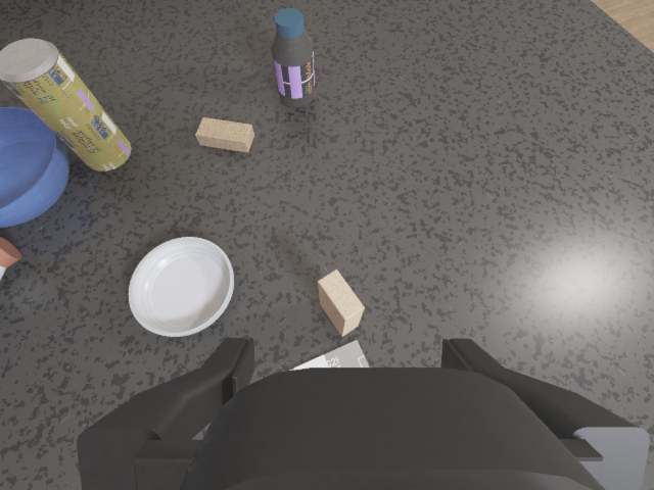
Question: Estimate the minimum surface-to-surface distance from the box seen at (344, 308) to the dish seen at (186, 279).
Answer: About 8.3cm.

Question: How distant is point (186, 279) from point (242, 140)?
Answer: About 17.0cm.

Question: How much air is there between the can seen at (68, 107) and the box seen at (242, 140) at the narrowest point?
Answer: About 8.1cm.

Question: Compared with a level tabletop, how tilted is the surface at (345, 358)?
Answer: About 0 degrees.

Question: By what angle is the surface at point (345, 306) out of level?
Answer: About 0 degrees.

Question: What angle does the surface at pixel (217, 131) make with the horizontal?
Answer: About 0 degrees.

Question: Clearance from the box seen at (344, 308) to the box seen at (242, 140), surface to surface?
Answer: About 20.3cm.

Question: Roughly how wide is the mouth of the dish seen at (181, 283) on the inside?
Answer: About 9.3cm.

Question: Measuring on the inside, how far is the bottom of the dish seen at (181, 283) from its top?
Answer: About 1.8cm.

